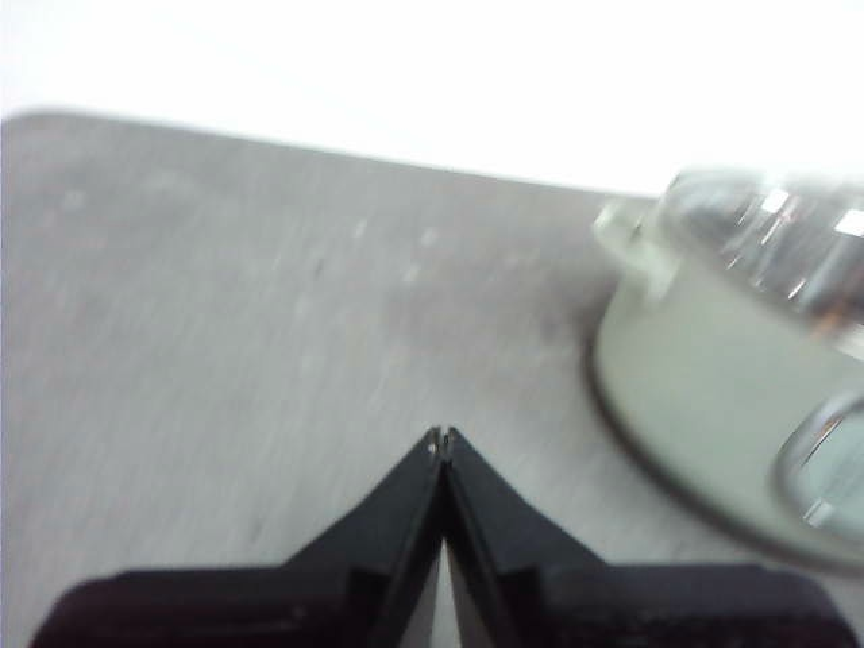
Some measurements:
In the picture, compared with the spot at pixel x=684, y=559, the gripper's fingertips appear higher.
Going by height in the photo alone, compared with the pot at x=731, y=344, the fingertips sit lower.
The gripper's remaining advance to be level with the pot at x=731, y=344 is 168 millimetres.
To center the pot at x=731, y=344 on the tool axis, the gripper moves 143 millimetres to the right and 44 millimetres down.
